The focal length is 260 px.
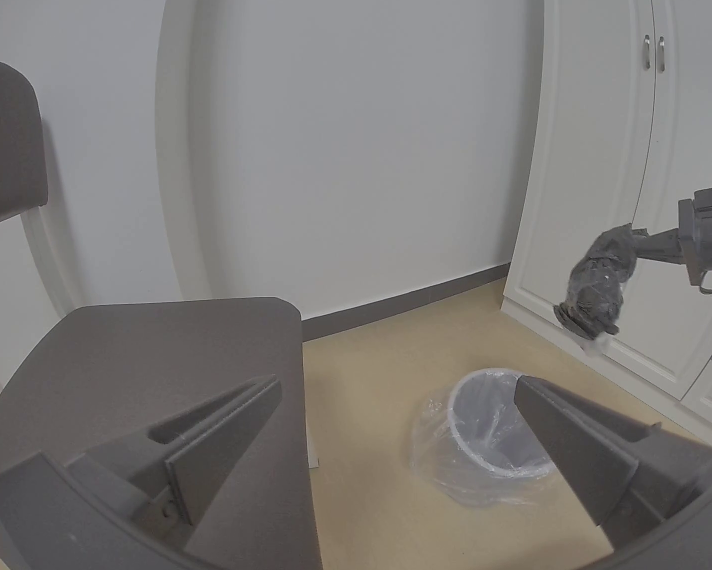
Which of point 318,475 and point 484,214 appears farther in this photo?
point 484,214

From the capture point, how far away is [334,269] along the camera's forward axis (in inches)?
33.27

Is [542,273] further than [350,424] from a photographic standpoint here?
Yes

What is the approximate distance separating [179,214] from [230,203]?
202 mm

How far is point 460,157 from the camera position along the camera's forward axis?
84.6 cm

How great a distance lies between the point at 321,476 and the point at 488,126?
1270 millimetres

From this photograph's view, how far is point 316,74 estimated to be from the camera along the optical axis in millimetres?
543

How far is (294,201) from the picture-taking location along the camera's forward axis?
0.690 meters

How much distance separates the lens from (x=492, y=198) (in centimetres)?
101.5

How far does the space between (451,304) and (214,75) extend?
3.880ft

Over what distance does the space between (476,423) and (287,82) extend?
0.917m

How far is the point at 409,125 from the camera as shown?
2.333ft

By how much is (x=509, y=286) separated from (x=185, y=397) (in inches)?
43.82

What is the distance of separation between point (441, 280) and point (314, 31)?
101.7 centimetres

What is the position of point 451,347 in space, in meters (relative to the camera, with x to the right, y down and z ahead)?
(0.338, 0.232, 0.879)

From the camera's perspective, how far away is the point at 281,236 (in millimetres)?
723

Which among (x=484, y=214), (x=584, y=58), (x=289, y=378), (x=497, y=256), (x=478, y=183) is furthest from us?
(x=497, y=256)

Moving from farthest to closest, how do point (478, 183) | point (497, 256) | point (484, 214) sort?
point (497, 256)
point (484, 214)
point (478, 183)

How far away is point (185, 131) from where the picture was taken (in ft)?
1.600

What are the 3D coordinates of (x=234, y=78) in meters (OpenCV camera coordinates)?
(-0.313, -0.476, 0.479)

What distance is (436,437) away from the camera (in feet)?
1.239

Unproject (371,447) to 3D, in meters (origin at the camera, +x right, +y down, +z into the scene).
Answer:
(0.027, 0.398, 0.582)

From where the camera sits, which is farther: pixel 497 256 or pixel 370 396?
pixel 497 256
